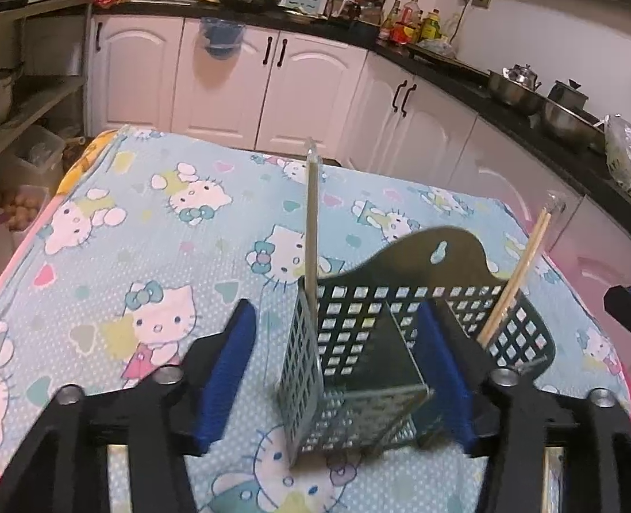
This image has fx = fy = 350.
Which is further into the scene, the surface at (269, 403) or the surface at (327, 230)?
the surface at (327, 230)
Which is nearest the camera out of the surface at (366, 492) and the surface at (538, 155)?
the surface at (366, 492)
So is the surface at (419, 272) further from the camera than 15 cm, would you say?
yes
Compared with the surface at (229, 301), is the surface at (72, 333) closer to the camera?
yes
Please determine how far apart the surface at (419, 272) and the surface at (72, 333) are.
28.3 cm
